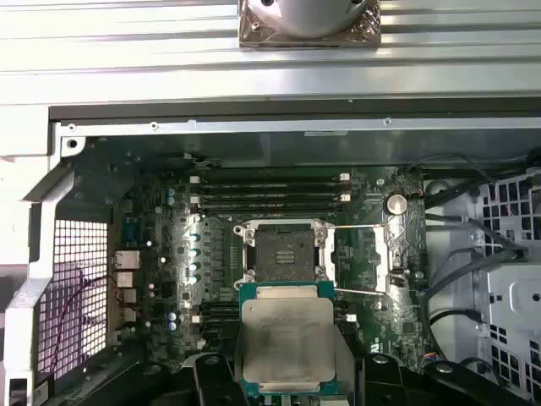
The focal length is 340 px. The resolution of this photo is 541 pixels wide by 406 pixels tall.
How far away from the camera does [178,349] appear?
0.332 m

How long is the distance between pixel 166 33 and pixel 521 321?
321 mm

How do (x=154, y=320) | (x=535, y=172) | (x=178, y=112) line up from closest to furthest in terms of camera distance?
(x=178, y=112) < (x=535, y=172) < (x=154, y=320)

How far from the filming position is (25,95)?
0.201m

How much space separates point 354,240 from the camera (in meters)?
0.338

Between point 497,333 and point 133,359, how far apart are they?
0.351 meters

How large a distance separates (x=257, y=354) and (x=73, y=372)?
17.8 centimetres

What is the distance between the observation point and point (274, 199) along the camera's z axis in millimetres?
341

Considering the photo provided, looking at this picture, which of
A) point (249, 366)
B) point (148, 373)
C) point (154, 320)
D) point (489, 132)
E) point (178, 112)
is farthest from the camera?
point (154, 320)

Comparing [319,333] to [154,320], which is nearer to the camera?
[319,333]

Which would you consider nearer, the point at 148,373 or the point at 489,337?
the point at 148,373

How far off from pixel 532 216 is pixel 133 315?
14.39 inches

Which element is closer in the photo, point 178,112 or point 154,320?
point 178,112

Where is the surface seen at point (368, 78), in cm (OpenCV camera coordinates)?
(6.0, -7.6, 19.8)

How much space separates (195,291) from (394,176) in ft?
0.763

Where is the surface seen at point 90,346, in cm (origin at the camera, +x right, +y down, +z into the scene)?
(-14.7, 11.5, 27.3)

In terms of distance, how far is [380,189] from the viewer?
0.342 m

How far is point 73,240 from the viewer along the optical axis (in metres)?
0.255

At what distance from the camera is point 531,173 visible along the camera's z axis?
278 millimetres

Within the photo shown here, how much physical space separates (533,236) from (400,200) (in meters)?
0.111

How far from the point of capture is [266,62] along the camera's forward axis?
200mm

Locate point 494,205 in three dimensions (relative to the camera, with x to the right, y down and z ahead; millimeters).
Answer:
(222, -1, 326)

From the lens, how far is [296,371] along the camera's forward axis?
155mm
